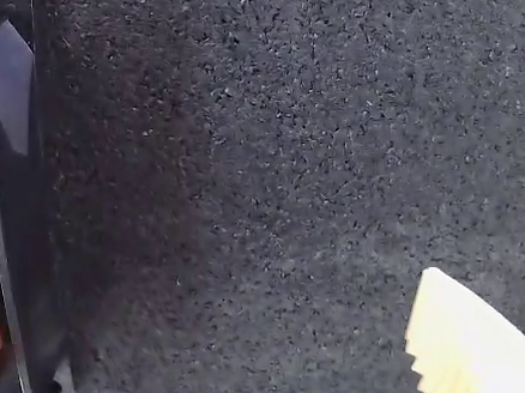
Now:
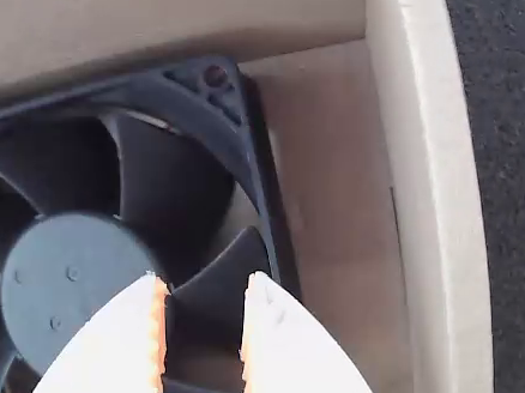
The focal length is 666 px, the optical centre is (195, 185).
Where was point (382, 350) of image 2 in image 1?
out of view
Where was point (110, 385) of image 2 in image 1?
out of view
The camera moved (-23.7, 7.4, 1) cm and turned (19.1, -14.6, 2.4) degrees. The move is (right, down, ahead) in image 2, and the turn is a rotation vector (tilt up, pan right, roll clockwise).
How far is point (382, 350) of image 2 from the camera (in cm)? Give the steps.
In image 1: out of view, so can't triangulate
Depth by eye ≈ 15.9 cm
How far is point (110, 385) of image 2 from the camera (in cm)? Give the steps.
In image 1: out of view, so can't triangulate
Depth by eye ≈ 11.2 cm
